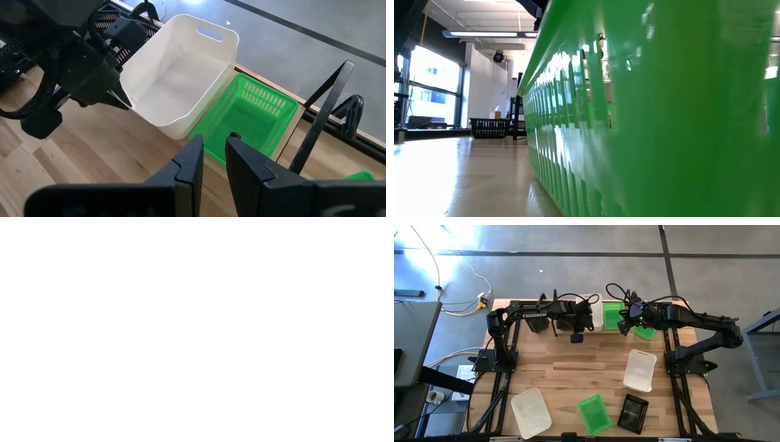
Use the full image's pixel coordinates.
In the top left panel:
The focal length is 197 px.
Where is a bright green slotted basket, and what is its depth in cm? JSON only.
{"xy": [253, 117], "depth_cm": 39.2}
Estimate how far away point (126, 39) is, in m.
0.242
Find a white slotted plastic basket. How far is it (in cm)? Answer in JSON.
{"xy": [182, 79], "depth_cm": 44.2}
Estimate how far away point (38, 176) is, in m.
0.389
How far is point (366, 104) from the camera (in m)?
1.310
